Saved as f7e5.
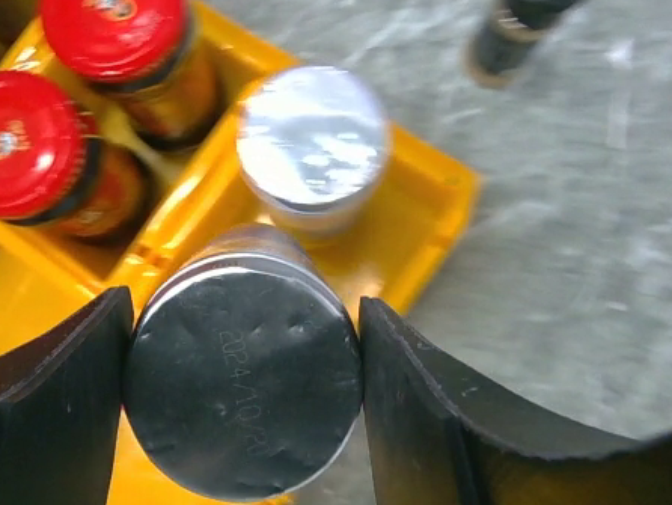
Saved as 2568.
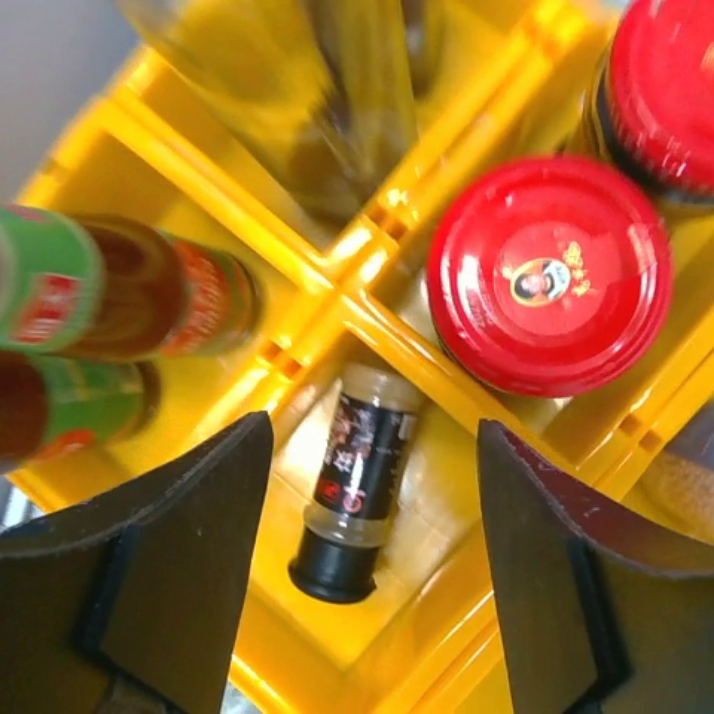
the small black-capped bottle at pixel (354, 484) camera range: 0.252 meters
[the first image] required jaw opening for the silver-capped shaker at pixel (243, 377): 0.055 meters
